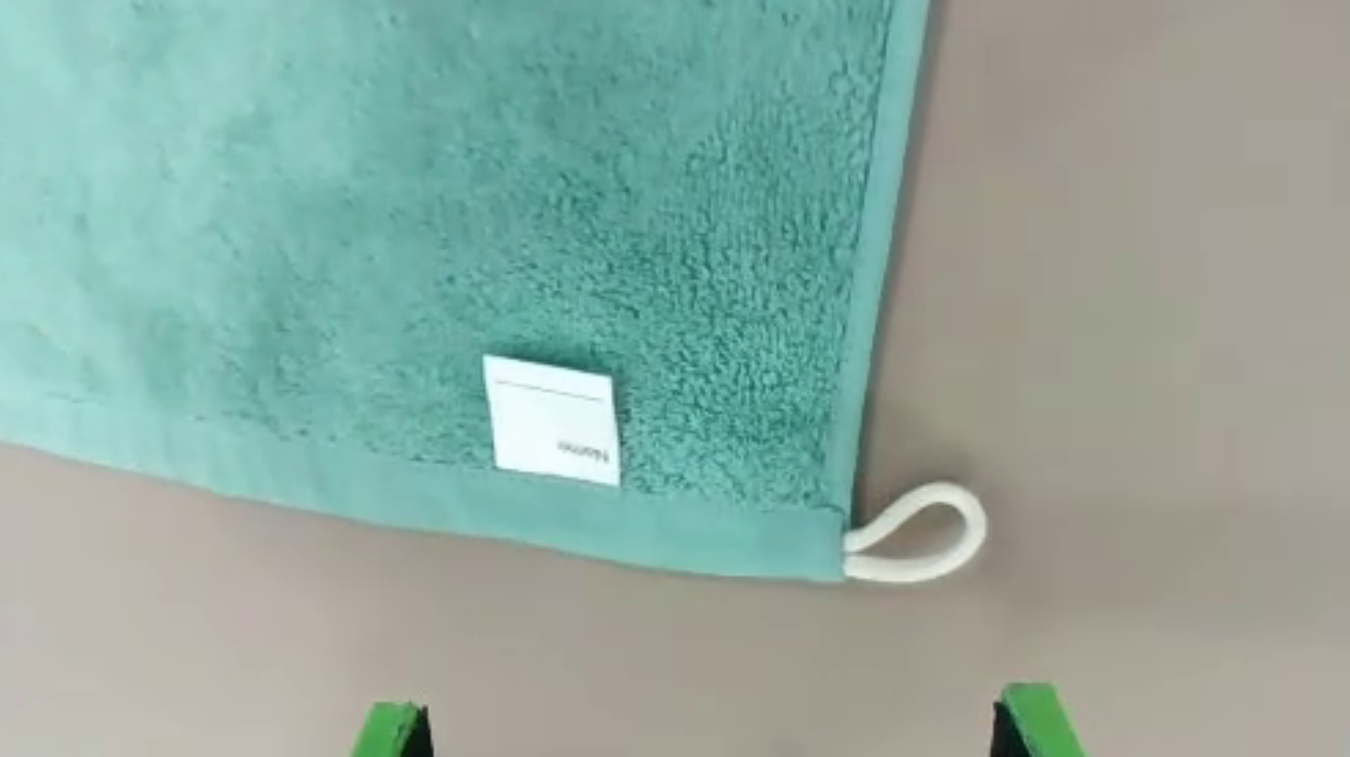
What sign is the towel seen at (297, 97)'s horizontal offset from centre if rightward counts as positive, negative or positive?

negative

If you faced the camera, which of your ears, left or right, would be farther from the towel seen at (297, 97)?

left

